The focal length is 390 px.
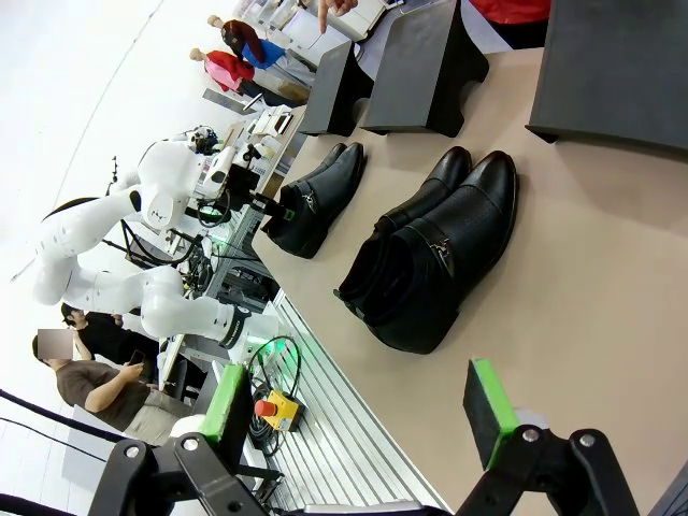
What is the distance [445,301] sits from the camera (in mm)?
422

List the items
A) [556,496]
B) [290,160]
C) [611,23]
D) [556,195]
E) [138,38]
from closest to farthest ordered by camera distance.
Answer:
[556,496] → [611,23] → [556,195] → [290,160] → [138,38]

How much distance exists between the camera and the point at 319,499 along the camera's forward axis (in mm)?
689

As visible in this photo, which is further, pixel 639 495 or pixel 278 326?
pixel 278 326

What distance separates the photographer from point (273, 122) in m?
2.145

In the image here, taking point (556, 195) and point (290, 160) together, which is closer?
point (556, 195)

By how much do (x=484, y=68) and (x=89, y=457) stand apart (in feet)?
6.177

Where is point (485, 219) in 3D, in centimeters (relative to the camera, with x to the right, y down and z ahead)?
(15.3, -5.1, 41.7)

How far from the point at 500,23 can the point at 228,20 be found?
13.608 ft

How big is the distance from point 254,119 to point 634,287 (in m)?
2.701

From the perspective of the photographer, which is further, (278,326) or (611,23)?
(278,326)

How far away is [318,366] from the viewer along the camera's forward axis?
879mm

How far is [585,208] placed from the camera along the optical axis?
0.355m

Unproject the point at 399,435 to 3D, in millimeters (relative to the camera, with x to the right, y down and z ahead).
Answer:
(61, 206, 439)

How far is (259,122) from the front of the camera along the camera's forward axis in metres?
2.383

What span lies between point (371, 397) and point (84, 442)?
62.80 inches

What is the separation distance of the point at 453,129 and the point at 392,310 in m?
0.328

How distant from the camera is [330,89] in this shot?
0.902 meters

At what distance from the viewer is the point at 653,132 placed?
0.250m

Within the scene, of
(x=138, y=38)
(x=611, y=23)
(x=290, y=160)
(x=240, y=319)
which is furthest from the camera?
(x=138, y=38)

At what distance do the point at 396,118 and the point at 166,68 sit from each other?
398.5cm

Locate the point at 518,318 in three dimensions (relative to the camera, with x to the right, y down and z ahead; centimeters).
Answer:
(17.6, 5.5, 37.8)

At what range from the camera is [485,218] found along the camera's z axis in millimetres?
418
